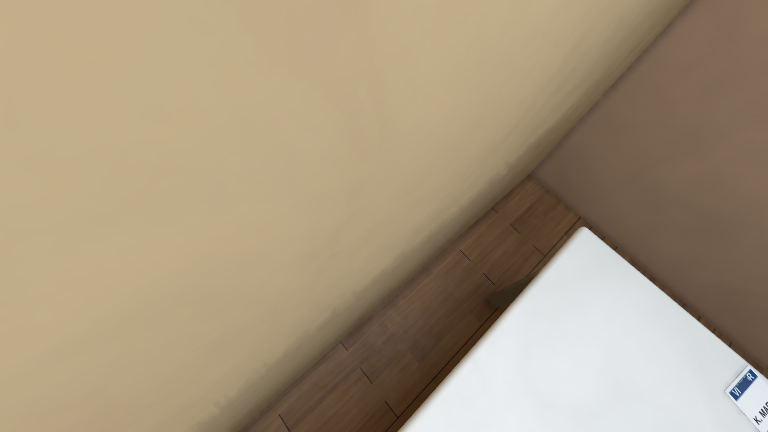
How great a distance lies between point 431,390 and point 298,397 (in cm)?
60.6

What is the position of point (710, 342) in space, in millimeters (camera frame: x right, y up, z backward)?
(940, -364, -856)

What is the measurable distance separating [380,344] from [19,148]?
1511 mm

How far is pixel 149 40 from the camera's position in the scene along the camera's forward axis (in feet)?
0.32

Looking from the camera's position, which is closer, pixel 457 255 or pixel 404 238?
pixel 404 238

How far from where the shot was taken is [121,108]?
0.11 m

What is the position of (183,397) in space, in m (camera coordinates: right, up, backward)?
(-0.272, -0.246, -0.404)

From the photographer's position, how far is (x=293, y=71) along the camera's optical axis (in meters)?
0.15

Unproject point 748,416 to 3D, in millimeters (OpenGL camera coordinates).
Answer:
(947, -521, -772)

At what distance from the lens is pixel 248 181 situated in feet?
0.59

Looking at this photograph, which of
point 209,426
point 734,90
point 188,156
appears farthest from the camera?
point 734,90

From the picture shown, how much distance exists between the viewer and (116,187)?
0.418 ft

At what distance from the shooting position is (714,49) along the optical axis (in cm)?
110.1

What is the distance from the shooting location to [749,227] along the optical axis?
131.2cm

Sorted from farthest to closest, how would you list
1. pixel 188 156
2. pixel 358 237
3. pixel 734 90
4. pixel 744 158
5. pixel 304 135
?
pixel 744 158 > pixel 734 90 > pixel 358 237 > pixel 304 135 > pixel 188 156

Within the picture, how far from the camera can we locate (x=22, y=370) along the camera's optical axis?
167 mm

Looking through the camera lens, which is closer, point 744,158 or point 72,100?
point 72,100

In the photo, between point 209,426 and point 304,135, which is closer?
point 304,135

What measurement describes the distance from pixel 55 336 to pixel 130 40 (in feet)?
0.57

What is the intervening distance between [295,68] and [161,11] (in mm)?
58

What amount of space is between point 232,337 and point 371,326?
3.946 feet

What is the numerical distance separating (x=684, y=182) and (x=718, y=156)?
0.558ft

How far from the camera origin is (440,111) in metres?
0.30
